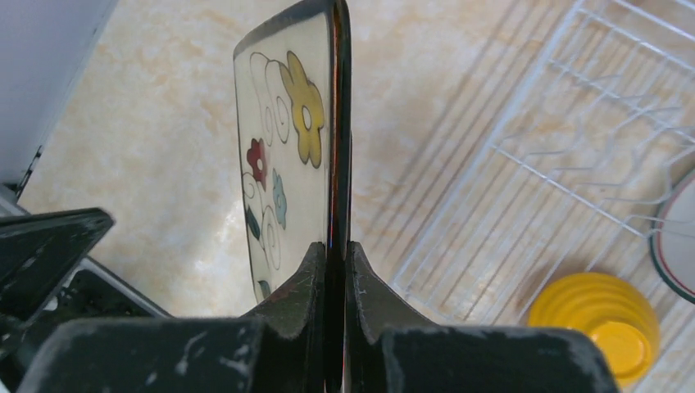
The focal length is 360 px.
Query: How far does the surface at (302, 21) lie from the point of view of this shot?
Result: The depth is 13.8 centimeters.
Query: Who's farther from the camera here, the surface at (679, 255) or the surface at (29, 143)?
Result: The surface at (29, 143) lies farther out.
Query: Is the surface at (419, 34) less than 18 centimeters away from where the picture was taken? Reply YES or NO.
Result: NO
Query: what depth is the surface at (560, 78) at
Result: The camera is 40.1 centimeters from the surface at (560, 78).
Query: Distance of the surface at (511, 191) from the lens?
Result: The depth is 41.1 centimeters.
